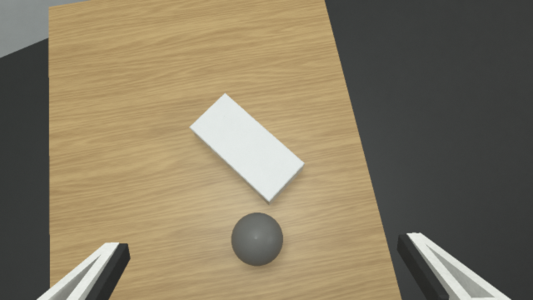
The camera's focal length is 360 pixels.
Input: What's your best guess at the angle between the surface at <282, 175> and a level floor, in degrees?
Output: 0 degrees
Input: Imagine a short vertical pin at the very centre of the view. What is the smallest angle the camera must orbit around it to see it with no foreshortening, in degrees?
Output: 74 degrees
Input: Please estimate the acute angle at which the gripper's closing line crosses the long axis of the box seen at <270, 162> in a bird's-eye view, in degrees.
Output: 45 degrees
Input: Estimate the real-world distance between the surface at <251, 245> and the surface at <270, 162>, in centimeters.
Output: 6.6 cm
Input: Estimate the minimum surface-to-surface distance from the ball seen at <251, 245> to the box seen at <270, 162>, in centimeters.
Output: 0.9 cm
